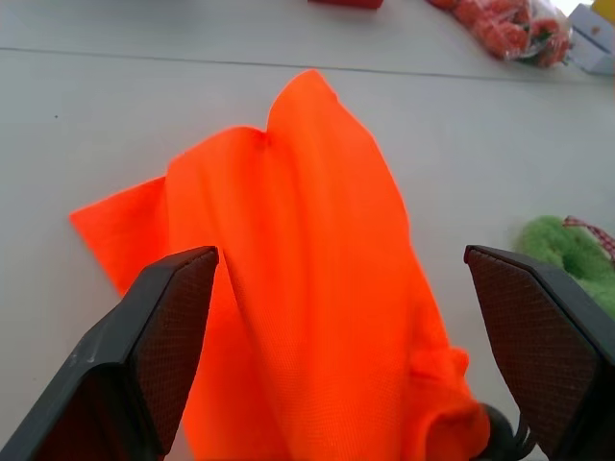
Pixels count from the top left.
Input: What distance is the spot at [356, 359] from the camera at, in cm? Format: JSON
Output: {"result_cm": 9.4}
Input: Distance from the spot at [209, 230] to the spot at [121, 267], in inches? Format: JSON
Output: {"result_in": 1.5}
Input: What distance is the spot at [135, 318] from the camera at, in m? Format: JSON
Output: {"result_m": 0.064}
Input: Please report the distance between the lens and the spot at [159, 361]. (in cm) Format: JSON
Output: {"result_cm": 6.6}
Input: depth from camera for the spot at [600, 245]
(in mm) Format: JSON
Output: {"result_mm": 225}
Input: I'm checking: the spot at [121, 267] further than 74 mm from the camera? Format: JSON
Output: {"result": true}
